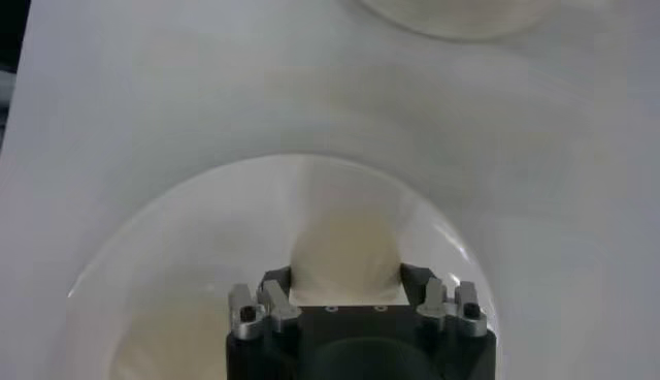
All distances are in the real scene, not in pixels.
Operator: Report the point-to-point distance between the spot at pixel (237, 200) and the spot at pixel (157, 74). Tell me briefly.
Robot: Looks like 4.1 in.
Operator: Report the point-to-point distance between the spot at pixel (557, 53) and the spot at pixel (388, 45). Tell me briefly.
Robot: Looks like 5.9 in.
Operator: Report the point-to-point distance between the spot at pixel (281, 135) and the spot at pixel (110, 128). Tell me briefly.
Robot: Looks like 4.5 in.
